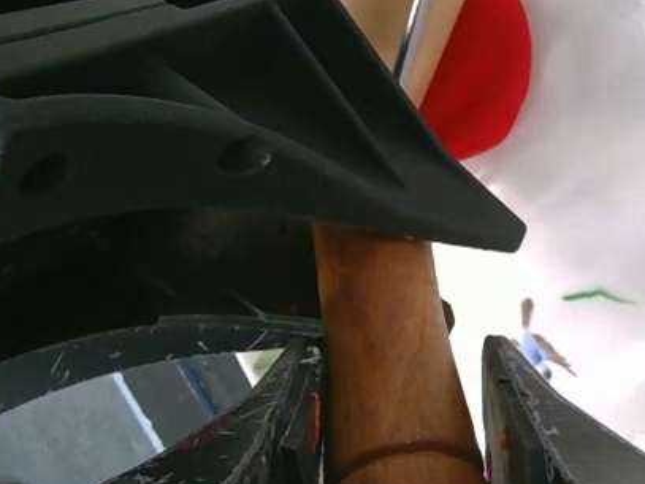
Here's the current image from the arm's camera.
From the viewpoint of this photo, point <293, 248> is 176 mm away.
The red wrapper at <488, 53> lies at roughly 208 mm from the camera.
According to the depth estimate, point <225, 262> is 164 mm from the camera.
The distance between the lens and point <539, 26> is 205 mm.
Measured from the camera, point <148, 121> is 102 mm away.
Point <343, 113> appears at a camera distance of 146 mm.
